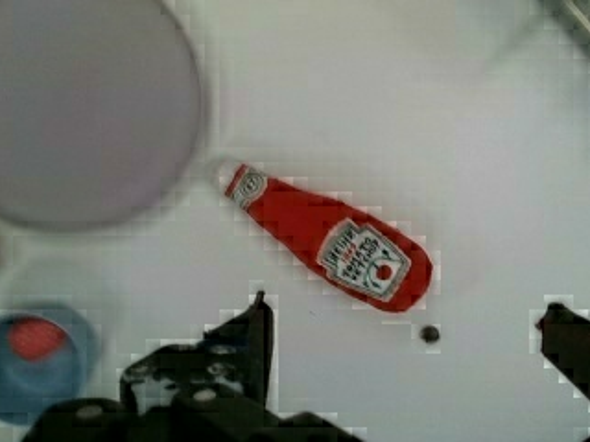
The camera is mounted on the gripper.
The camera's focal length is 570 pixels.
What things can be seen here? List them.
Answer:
Ketchup bottle, round grey object, blue cup with something red inside, small dark spot, black gripper fingers
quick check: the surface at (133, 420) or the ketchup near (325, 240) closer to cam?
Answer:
The surface at (133, 420).
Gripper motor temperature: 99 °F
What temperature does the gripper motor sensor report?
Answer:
99 °F
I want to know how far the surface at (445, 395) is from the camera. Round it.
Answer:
0.50m.
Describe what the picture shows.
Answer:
A red Heinz tomato ketchup bottle lies on a white surface between black gripper fingers, with a round grey object and a blue cup holding something red on the left.
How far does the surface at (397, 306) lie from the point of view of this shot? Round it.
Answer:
0.48m.
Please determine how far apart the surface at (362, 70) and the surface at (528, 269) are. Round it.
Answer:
0.23m.
